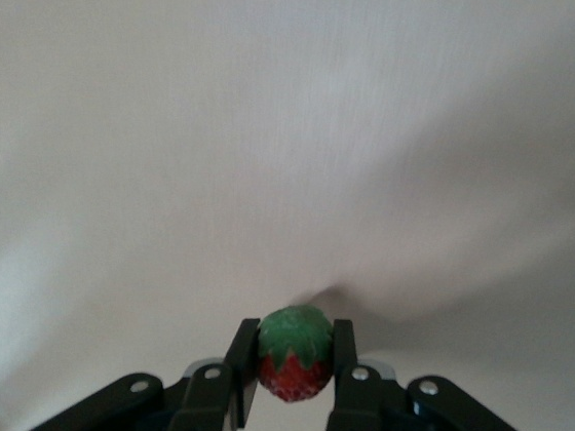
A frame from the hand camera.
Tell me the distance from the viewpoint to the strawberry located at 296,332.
It's about 13.7 cm away.
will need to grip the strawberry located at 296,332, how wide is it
Somewhere near 2.5 cm.
